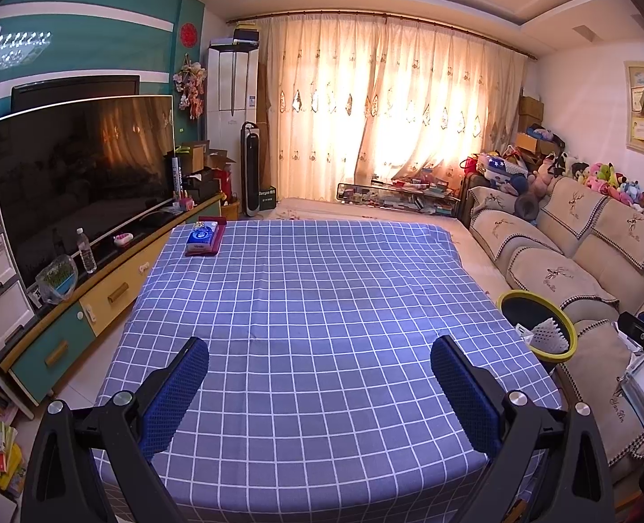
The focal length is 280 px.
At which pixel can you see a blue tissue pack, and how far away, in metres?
(203,236), 0.523 metres

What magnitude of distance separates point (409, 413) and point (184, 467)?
0.769 ft

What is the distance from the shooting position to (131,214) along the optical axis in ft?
4.962

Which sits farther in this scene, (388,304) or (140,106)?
(140,106)

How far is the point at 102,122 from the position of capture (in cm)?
106.4

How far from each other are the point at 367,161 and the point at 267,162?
3.566 feet

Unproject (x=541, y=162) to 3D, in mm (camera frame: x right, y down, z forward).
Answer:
(2122, -968, 1895)

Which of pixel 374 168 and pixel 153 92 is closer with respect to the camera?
pixel 153 92

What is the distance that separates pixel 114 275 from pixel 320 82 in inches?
102.78

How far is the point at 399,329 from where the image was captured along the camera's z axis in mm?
372

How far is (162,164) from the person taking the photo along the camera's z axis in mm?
1726

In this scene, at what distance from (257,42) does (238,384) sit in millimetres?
2930

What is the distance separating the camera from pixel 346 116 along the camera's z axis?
2630 millimetres

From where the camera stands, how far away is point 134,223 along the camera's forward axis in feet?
4.934

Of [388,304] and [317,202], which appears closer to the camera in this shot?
[388,304]

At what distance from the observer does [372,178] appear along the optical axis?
115.04 inches

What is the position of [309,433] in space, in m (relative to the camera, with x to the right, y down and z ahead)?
(-0.011, 0.168, 0.230)

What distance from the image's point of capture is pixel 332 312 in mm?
398

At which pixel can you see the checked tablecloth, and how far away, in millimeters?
(319, 310), 398 millimeters
